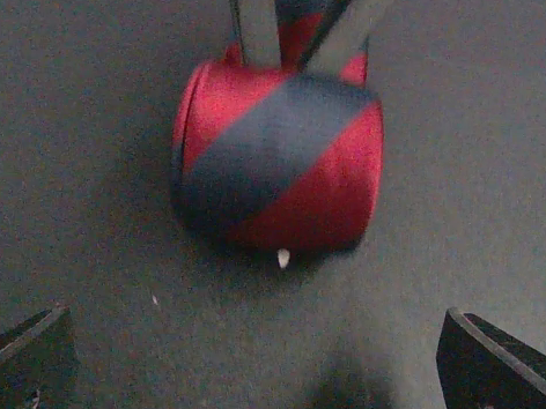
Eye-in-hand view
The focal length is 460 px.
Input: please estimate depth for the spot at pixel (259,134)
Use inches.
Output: 4.1 in.
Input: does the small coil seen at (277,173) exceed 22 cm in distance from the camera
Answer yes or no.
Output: No.
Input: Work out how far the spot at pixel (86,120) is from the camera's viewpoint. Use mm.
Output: 157 mm.
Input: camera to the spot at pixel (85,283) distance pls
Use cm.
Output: 12.5 cm.
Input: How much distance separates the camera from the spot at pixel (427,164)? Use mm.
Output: 157 mm.
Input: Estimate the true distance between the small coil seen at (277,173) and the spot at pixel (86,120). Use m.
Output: 0.088 m.
